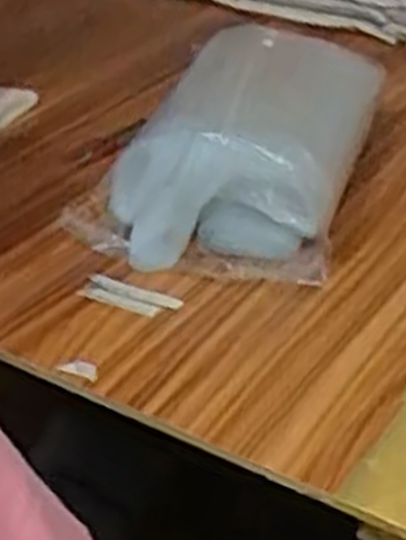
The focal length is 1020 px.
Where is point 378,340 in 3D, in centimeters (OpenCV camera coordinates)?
(12.0, 4.8, 68.9)

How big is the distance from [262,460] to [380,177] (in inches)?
15.76

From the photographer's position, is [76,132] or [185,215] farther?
[76,132]

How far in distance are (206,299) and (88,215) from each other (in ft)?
0.389

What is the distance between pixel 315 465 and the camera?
573 millimetres

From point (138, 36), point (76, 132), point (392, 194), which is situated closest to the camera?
point (392, 194)

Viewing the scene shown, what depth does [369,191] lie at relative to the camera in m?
0.886

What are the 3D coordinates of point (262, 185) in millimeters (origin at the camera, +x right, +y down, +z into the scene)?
(43, -61, 741)

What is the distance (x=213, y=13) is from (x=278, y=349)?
71.8cm

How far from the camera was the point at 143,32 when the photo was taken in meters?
1.327

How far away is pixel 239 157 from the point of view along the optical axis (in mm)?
733

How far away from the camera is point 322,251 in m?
0.747

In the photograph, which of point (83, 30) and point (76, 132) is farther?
point (83, 30)

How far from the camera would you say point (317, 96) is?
90.4 centimetres

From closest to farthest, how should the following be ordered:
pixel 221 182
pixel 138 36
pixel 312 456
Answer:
pixel 312 456
pixel 221 182
pixel 138 36

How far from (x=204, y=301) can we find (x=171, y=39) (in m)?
0.656

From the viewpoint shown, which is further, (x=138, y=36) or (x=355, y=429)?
(x=138, y=36)

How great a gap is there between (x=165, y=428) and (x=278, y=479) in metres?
0.083

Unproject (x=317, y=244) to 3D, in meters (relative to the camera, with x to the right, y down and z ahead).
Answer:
(0.085, -0.018, 0.751)

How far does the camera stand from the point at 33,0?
4.494 feet

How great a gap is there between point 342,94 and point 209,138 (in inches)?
9.53

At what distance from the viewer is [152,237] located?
2.550 ft

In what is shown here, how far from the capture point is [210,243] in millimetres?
788
